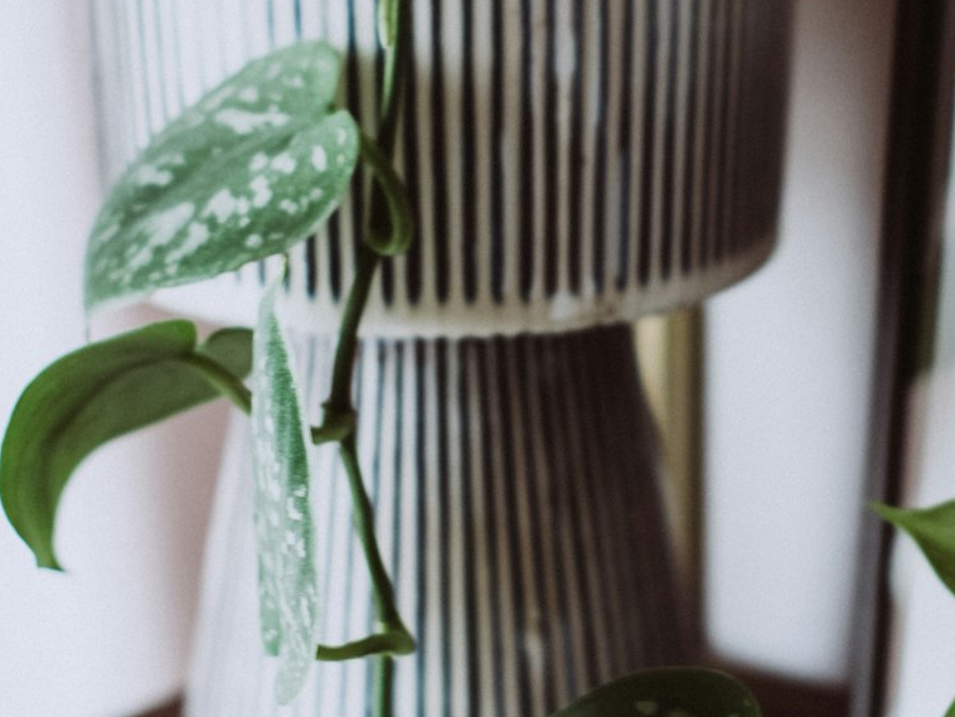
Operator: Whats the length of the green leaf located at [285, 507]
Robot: 7.2 centimetres
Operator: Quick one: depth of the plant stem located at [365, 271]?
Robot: 59.1 centimetres
